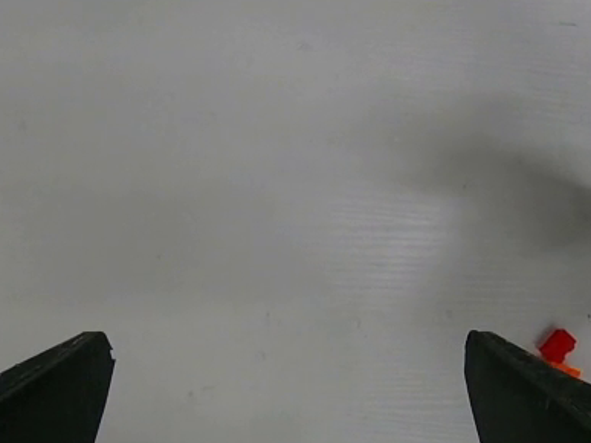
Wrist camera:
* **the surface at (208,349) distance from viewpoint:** 29.8 cm
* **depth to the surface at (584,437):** 8.2 cm
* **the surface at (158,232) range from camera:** 31.0 cm
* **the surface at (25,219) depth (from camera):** 30.9 cm
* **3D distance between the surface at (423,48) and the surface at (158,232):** 17.7 cm
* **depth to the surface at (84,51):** 33.0 cm
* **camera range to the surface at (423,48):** 33.9 cm
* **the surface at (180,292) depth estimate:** 30.4 cm
